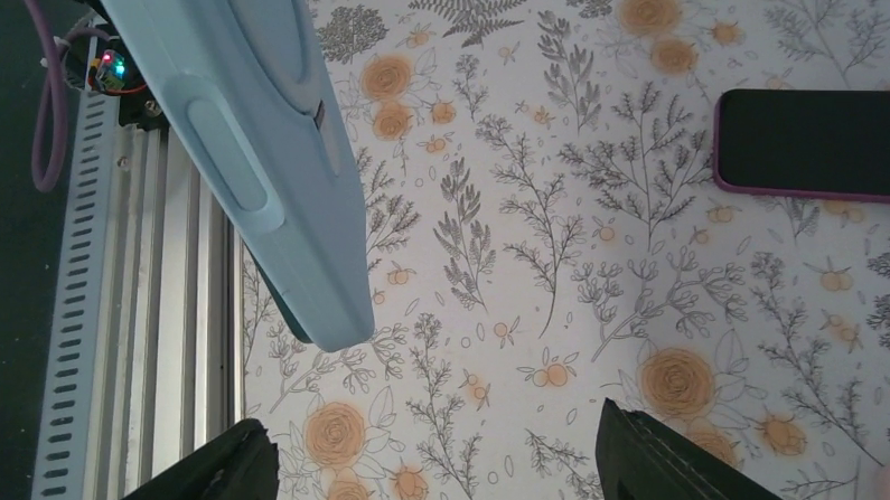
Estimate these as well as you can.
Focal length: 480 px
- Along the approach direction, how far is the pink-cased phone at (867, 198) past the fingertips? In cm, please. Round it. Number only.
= 20
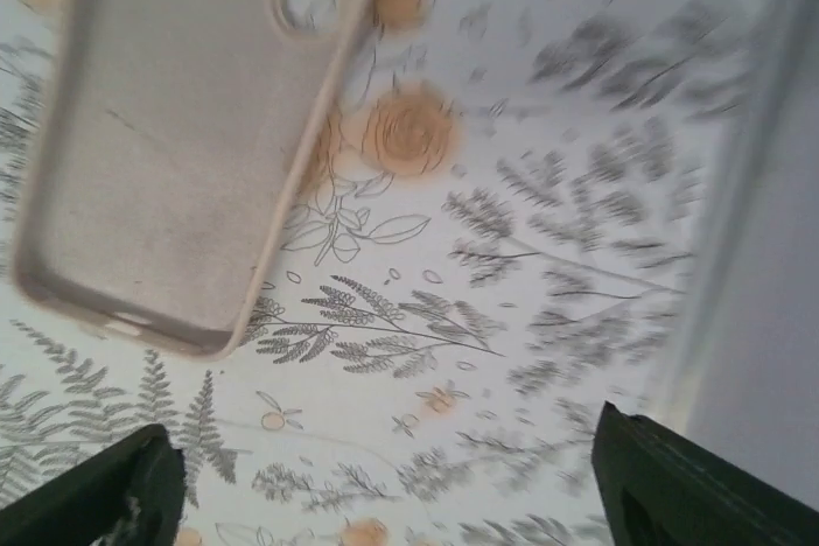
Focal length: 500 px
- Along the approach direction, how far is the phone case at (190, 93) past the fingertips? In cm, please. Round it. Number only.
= 9
